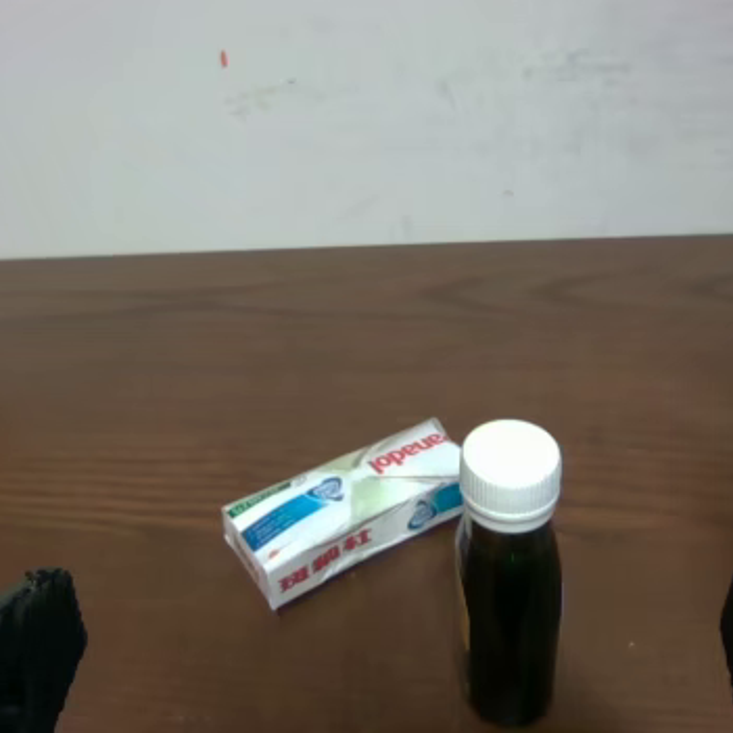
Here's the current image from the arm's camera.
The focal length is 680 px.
which nearer the white toothpaste box vs the white cap = the white cap
width of the white cap = 0.03 m
